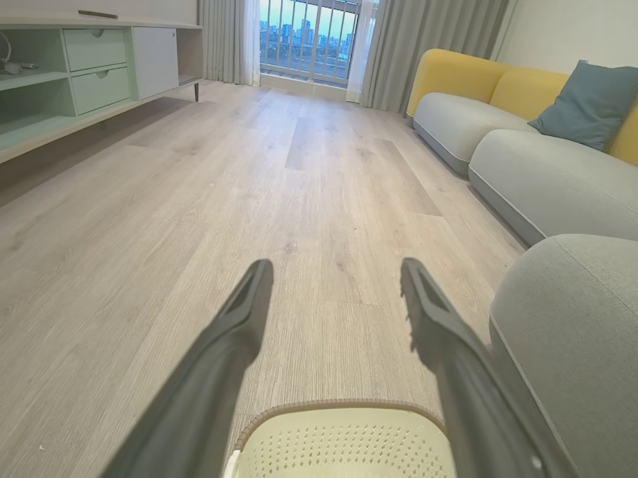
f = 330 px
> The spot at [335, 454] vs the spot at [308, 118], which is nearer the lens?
It's the spot at [335, 454].
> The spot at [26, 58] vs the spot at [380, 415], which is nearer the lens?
It's the spot at [380, 415].
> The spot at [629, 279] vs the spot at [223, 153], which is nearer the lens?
It's the spot at [629, 279].
